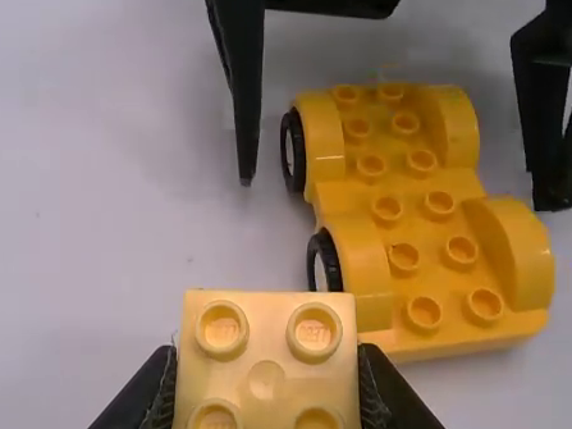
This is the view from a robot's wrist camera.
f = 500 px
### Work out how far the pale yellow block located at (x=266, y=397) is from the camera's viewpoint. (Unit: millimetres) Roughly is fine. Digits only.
87

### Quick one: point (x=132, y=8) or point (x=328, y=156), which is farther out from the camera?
point (x=132, y=8)

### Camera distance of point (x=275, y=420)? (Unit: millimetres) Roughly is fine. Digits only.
86

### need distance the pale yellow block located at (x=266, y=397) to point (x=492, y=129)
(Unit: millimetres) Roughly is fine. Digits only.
157

